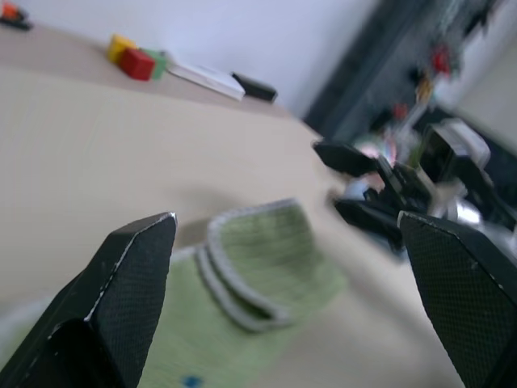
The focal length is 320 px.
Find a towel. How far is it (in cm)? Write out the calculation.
Position in the image: (243, 291)
Edge pixels: (176, 253), (278, 355)
Size in the image = √((278 − 176)² + (355 − 253)²) = 144 px
Physical size ≈ 11.1 cm
Depth = focal length × physical size / size in the image = 320 × 11.1 / 144 = 24.7 cm
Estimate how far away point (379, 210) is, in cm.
26.6
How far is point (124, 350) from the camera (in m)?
0.066
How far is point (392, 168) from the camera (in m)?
0.307
